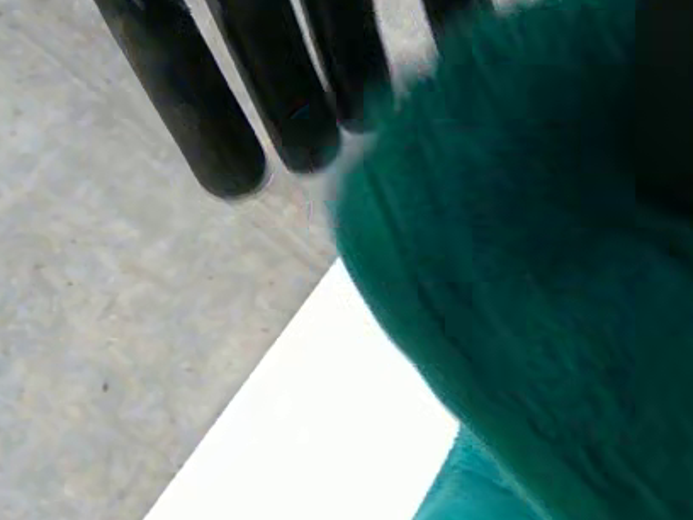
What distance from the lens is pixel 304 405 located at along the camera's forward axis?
0.488 meters

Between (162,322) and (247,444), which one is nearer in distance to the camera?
(247,444)

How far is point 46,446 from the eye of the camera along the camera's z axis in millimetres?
614

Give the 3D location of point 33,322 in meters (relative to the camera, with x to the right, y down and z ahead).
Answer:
(-0.268, 0.052, 0.610)

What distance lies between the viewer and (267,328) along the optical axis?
0.677m

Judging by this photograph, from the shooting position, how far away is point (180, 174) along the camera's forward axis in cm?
65.1

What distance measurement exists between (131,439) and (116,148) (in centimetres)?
26.4

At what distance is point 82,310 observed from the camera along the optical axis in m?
0.623

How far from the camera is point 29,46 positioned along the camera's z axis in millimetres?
609

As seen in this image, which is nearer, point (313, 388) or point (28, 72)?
point (313, 388)

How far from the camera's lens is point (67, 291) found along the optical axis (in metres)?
0.619

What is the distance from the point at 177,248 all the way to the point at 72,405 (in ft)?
0.528

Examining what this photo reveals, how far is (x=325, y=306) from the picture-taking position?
61.2 centimetres

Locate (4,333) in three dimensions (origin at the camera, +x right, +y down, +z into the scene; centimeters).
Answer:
(-28.8, 6.1, 60.3)

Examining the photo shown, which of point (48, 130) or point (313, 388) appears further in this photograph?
point (48, 130)

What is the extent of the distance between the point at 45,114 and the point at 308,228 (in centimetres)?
26.0

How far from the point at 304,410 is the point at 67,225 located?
0.959 ft

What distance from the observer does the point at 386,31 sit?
72.4 centimetres

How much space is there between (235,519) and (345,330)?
0.150m

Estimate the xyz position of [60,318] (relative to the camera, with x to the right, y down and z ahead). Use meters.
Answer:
(-0.248, 0.050, 0.617)

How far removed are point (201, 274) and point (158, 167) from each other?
0.356ft
